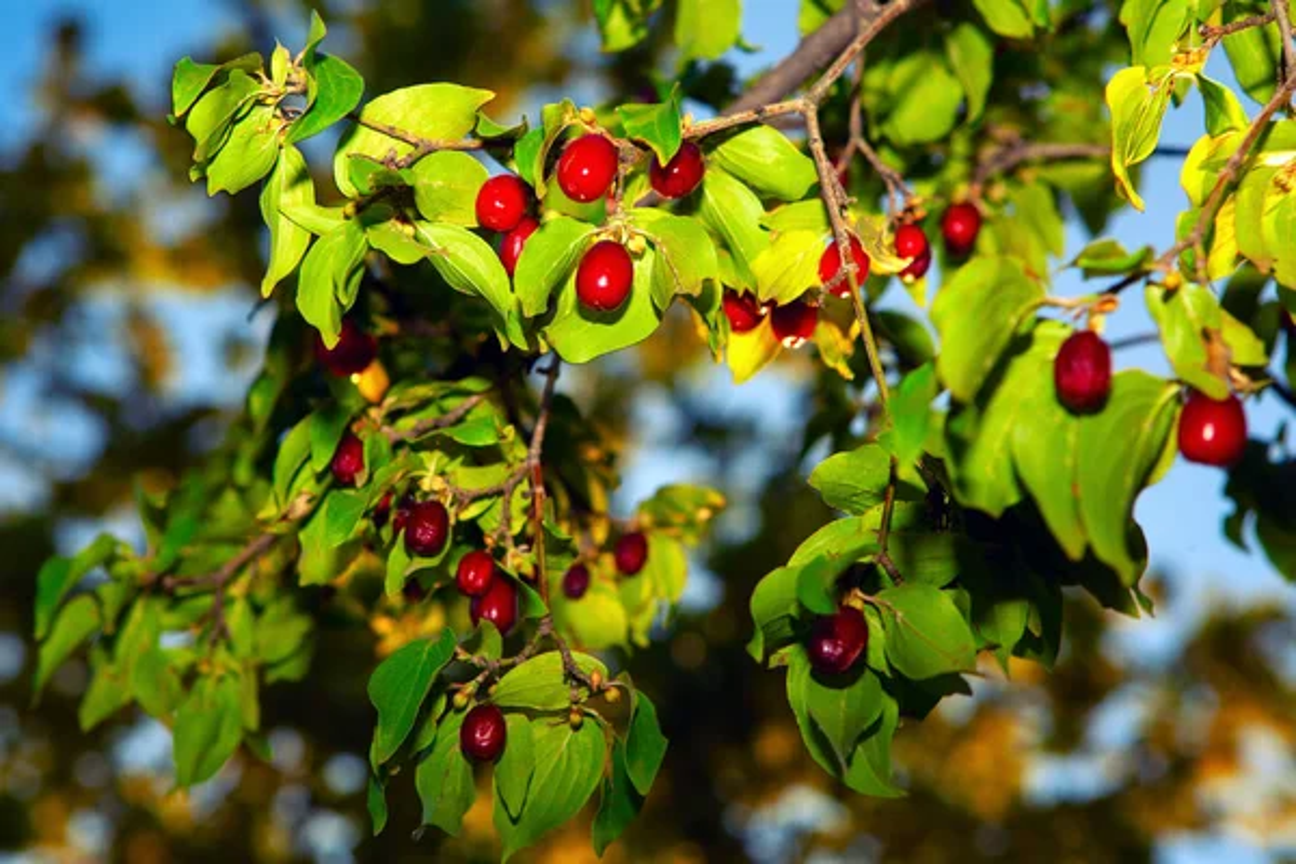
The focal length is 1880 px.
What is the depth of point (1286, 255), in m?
0.436
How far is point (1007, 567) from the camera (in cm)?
48.6
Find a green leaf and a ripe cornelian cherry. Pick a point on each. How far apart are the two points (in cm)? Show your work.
Green leaf: at (1124, 463), depth ≈ 39.7 cm
Ripe cornelian cherry: at (1083, 372), depth ≈ 39.9 cm
Offset across the image ≈ 2.1 cm
Depth offset = 39.9 - 39.7 = 0.2 cm
Distance = √(offset across the image² + depth offset²) = √(2.1² + 0.2²) = 2.1 cm
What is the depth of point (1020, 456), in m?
0.407
